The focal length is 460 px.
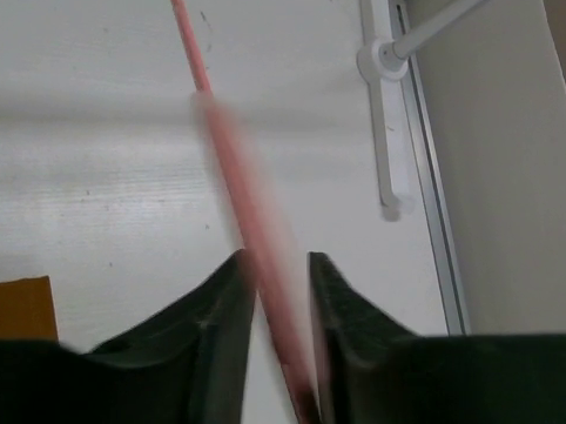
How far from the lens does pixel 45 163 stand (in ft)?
1.16

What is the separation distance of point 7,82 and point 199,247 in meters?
0.19

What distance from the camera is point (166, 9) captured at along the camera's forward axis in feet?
1.41

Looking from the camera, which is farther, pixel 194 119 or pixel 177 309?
pixel 194 119

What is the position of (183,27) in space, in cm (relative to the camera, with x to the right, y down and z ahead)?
(-9.2, -17.0, 42.5)

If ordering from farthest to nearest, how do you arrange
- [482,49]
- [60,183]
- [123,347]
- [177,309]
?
[482,49] > [60,183] > [177,309] > [123,347]

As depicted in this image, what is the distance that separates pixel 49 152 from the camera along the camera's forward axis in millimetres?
356

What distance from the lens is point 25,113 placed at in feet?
1.16

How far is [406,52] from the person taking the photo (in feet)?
1.70

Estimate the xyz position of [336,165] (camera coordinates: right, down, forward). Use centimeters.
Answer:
(5.8, -5.1, 50.1)

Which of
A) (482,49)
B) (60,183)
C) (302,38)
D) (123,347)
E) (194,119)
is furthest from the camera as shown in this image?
(482,49)

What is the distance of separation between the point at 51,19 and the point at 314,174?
10.72 inches

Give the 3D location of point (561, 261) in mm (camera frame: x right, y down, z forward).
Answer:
(325, 57, 522)

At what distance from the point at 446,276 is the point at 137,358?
555 mm

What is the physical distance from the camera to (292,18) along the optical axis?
1.675ft

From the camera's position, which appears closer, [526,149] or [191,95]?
[191,95]

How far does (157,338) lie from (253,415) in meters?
0.36

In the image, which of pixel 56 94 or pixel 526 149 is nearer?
pixel 56 94

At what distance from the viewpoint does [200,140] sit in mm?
423

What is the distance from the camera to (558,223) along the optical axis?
1.717ft

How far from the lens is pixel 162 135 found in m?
0.41

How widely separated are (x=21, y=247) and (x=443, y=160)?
50.9cm

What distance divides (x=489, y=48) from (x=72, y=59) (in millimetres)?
487
